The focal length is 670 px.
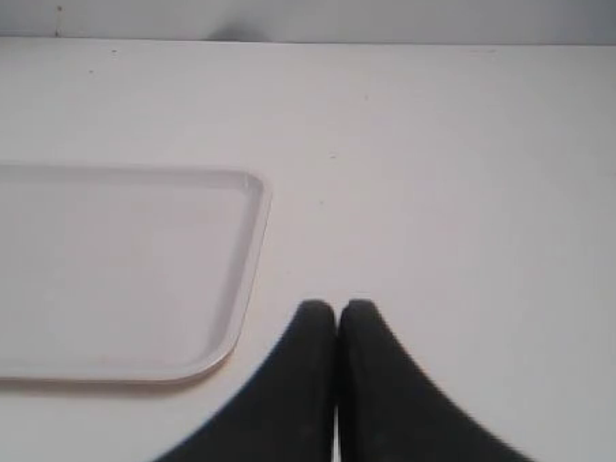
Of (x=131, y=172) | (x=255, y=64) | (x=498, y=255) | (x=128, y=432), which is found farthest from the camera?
(x=255, y=64)

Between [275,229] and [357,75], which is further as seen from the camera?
[357,75]

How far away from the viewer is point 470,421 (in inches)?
3.11

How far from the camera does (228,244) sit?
1.439 feet

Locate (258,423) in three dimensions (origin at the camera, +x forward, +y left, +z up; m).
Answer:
(0.078, 0.006, -0.022)

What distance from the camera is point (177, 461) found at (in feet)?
0.226

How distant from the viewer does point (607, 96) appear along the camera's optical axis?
601 mm

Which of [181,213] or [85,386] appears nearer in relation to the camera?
[85,386]

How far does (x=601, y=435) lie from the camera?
31.6 cm

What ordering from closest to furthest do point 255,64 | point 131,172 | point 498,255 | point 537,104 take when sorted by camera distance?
point 498,255, point 131,172, point 537,104, point 255,64

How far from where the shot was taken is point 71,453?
0.317 m

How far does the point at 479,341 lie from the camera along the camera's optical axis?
364 mm

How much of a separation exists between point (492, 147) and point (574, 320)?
0.194 metres

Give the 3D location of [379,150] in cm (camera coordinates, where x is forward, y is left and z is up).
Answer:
(53.3, -5.7, 6.4)

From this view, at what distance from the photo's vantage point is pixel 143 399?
34.0 cm

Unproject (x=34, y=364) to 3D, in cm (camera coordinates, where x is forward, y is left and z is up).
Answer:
(36.0, 14.2, -6.9)

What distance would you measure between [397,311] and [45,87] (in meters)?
0.436

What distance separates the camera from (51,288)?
408 millimetres

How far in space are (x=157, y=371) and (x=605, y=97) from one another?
0.469 m

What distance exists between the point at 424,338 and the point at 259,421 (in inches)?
11.80

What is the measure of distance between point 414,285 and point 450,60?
355mm

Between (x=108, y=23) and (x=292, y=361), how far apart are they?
718mm
